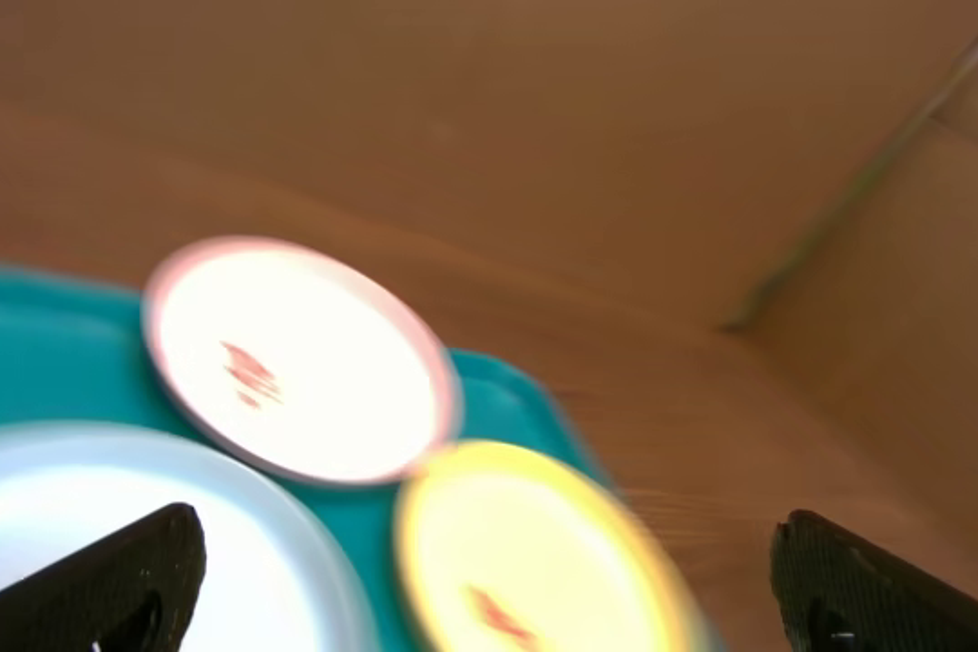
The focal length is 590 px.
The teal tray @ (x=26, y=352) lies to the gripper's left.
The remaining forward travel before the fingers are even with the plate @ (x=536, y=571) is 6.8 in.
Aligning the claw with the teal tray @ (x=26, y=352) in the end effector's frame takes 8.8 in left and 2.5 in down.
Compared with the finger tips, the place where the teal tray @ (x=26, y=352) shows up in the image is higher.
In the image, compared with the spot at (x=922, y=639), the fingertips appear higher.
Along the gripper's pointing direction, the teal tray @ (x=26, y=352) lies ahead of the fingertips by 7.0 in.
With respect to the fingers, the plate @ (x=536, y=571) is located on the right.
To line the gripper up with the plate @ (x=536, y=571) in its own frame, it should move 1.1 in right and 8.1 in down.
